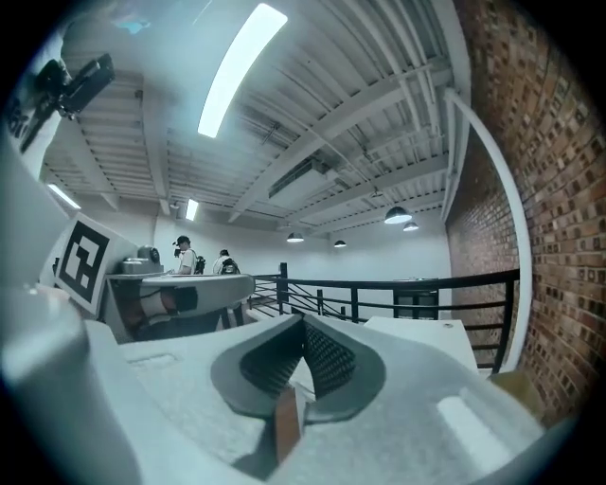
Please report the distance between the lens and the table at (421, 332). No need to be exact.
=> 0.6m
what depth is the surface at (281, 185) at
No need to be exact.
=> 2.8m
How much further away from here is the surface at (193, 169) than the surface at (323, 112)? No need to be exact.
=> 0.7m
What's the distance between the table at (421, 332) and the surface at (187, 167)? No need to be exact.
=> 3.7m
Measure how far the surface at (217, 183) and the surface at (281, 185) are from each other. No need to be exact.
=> 1.5m
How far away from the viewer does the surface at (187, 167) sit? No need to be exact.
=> 2.0m
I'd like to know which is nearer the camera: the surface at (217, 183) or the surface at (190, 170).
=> the surface at (190, 170)
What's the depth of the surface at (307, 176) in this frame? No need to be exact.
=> 2.3m
